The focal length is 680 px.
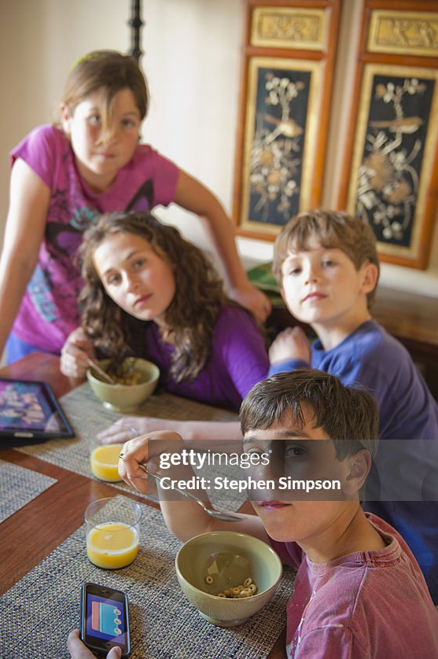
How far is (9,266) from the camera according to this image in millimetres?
1796

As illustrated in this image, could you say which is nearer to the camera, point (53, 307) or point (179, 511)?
point (179, 511)

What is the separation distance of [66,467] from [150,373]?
16.5 inches

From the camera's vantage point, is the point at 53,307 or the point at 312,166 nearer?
the point at 53,307

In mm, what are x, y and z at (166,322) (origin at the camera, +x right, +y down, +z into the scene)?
(-134, -19, 1730)

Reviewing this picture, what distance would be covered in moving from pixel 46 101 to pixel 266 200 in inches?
46.6

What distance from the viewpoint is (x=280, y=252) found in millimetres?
1644

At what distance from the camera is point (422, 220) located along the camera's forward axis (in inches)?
94.8

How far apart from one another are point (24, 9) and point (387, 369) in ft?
8.16

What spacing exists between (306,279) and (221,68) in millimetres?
1475

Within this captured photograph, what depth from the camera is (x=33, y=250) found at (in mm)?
1833

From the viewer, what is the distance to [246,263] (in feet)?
8.82

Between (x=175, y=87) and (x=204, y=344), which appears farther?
(x=175, y=87)

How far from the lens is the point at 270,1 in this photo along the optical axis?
2451 mm

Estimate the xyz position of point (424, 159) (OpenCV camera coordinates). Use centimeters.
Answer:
(70, -58, 235)

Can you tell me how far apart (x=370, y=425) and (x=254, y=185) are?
71.9 inches

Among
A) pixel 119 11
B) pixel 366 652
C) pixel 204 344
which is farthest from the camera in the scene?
pixel 119 11

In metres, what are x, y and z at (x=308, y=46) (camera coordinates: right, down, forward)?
(0.32, -1.01, 2.45)

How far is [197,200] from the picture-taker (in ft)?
6.93

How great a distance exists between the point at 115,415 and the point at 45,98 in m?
2.06

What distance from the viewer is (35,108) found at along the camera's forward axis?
315 centimetres

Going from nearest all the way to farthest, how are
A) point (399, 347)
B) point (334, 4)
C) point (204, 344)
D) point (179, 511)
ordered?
point (179, 511)
point (399, 347)
point (204, 344)
point (334, 4)

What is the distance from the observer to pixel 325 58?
243 centimetres
